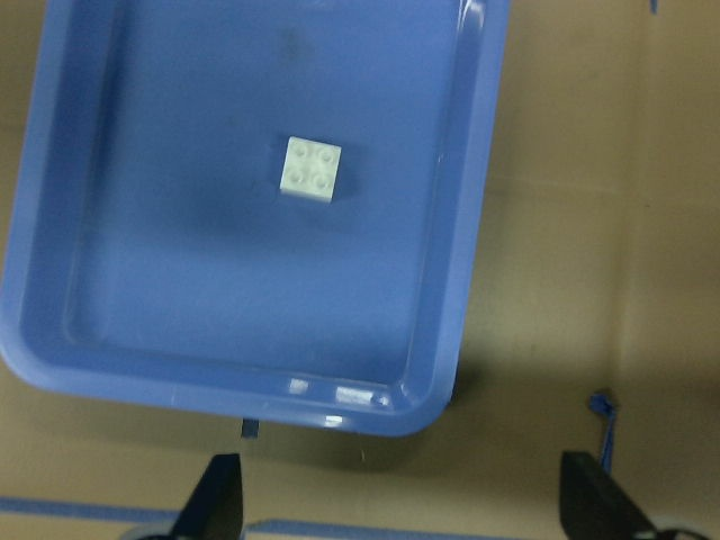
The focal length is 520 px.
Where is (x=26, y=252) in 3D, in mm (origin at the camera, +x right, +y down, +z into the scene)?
(-189, -9, 289)

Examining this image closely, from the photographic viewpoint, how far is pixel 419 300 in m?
0.36

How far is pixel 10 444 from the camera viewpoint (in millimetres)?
343

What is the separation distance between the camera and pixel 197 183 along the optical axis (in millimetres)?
345

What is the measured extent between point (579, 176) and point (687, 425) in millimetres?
201

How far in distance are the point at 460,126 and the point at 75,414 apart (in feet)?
1.05

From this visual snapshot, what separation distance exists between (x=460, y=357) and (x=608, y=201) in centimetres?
15.2

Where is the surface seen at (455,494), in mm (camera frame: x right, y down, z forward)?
(64, 160, 369)

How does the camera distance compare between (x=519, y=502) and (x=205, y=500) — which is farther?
(x=519, y=502)

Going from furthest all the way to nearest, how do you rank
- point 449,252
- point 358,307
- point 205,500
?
point 358,307, point 449,252, point 205,500

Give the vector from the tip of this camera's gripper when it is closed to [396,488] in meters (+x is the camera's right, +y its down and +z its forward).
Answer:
(0.010, 0.096, 0.205)

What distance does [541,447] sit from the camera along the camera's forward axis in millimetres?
373

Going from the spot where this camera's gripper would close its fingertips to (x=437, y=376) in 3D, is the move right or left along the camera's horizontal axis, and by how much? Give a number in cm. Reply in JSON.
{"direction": "right", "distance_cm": 3.3}

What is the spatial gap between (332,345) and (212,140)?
15.9 cm

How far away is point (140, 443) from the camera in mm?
350

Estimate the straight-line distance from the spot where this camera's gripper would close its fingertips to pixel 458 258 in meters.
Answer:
0.19

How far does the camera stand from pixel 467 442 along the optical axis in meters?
0.37

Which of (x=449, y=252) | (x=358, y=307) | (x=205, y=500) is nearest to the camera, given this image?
(x=205, y=500)

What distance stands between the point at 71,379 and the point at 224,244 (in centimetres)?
12.0

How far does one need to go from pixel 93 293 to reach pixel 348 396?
0.17 metres

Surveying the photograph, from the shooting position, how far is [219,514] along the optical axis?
123mm

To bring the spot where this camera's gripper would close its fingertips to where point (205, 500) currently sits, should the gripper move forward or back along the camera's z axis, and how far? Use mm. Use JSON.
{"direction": "back", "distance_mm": 42}

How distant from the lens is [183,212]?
345mm

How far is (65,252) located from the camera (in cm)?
31.2

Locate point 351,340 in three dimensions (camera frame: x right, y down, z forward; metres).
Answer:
(-0.009, 0.049, 0.356)

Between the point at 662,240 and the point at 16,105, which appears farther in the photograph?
the point at 662,240

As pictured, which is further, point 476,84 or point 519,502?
point 519,502
